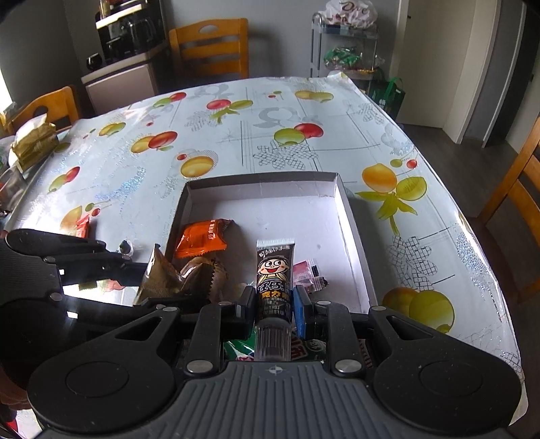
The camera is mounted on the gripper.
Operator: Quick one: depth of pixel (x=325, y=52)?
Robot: 112.1 cm
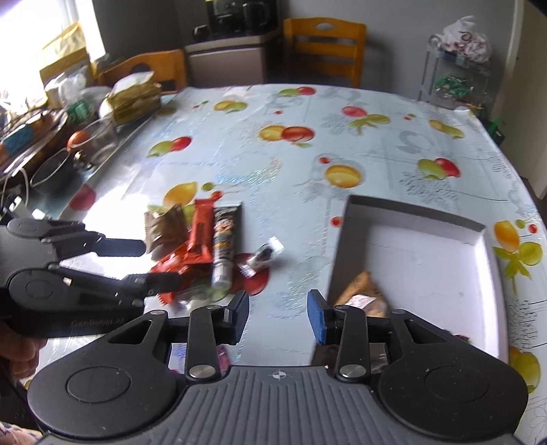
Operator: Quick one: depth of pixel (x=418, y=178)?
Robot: 35.4 cm
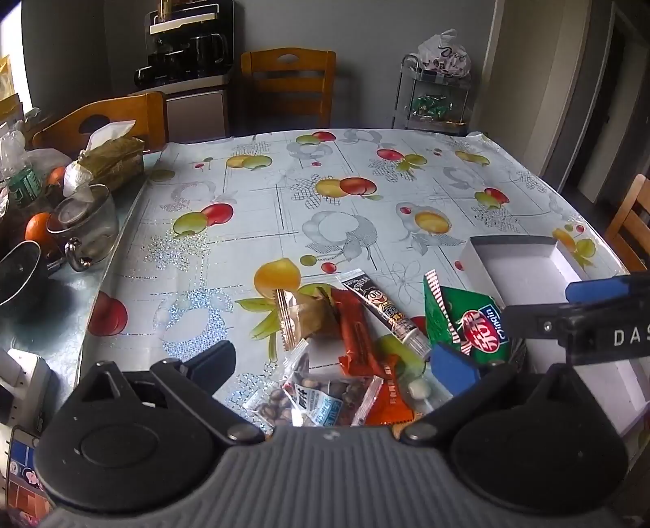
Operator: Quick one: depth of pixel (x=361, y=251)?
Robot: 38.0 cm
